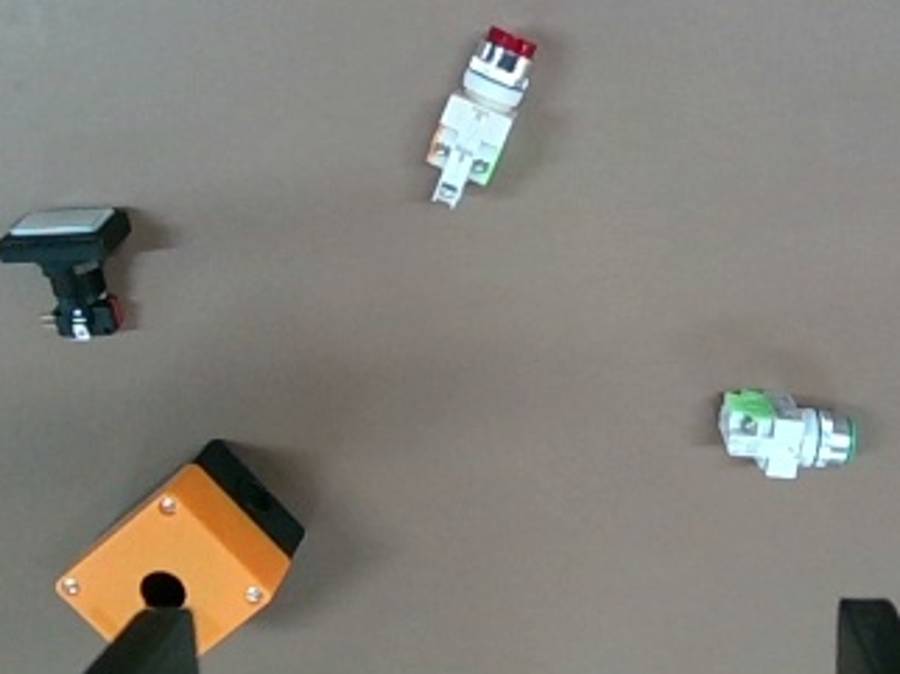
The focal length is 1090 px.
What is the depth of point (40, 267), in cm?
49.9
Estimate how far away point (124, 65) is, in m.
0.508
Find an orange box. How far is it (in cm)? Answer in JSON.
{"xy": [208, 549], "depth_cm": 49.6}
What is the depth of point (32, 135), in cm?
51.6
